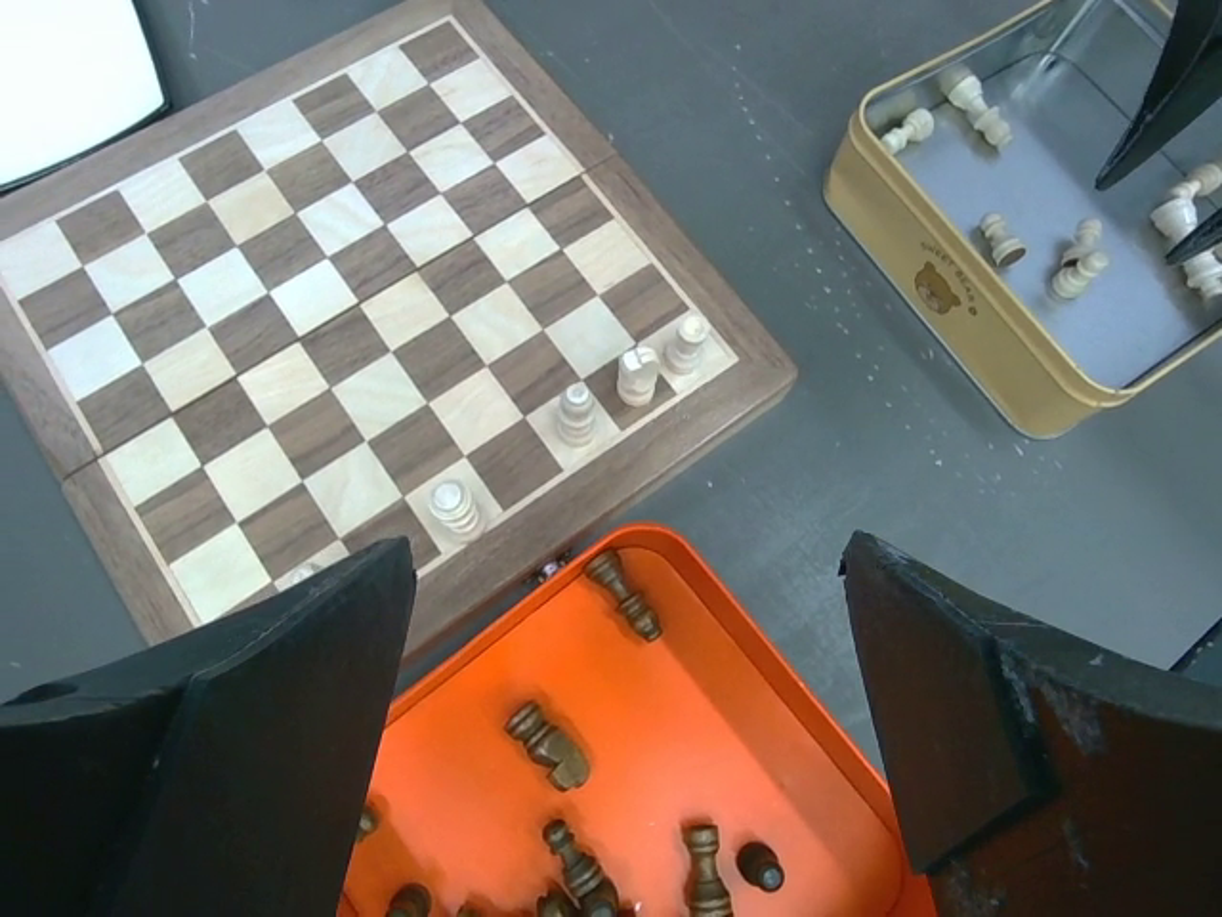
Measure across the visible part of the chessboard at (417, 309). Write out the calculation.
True size ≈ 28.7 cm
Edge pixels: (70, 502), (641, 186)
Size in pixels = √((641 − 70)² + (502 − 186)²) = 653 px
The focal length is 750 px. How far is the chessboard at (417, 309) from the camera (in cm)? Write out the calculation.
Depth = focal length × true size / size in pixels = 750 × 28.7 / 653 = 33.0 cm
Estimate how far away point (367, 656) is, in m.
0.124
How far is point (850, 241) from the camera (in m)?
0.390
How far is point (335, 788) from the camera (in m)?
0.111
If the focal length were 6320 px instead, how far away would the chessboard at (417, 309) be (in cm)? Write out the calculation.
Depth = focal length × true size / size in pixels = 6320 × 28.7 / 653 = 277.8 cm
